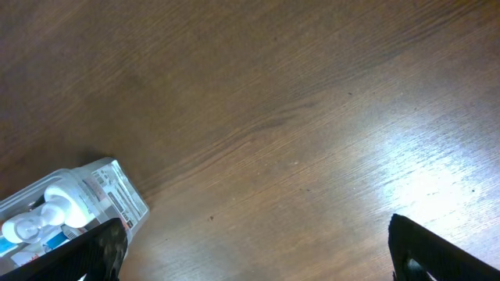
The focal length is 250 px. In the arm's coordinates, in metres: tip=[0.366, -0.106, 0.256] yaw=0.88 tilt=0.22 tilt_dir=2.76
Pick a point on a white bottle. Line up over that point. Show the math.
White bottle: at (63, 209)
Going straight down, the gripper lands at: (261, 124)
Error right in the picture ≈ -0.220 m
Error up in the picture ≈ -0.084 m
Picture right, in the arm's axes = (cos(yaw), sin(yaw)) = (cos(0.88), sin(0.88)) = (0.637, 0.771)
Picture up, in the arm's axes = (-sin(yaw), cos(yaw)) = (-0.771, 0.637)
Move = error right × picture right + error up × picture up = -0.220 × (0.637, 0.771) + (-0.084) × (-0.771, 0.637) = (-0.075, -0.223) m
Goal = tip + move = (0.366, -0.106) + (-0.075, -0.223) = (0.291, -0.329) m
Length of the move = √((-0.075)² + (-0.223)²) = 0.235 m
Already lined up (within 0.02 m)? 0.235 ≥ 0.02, so no
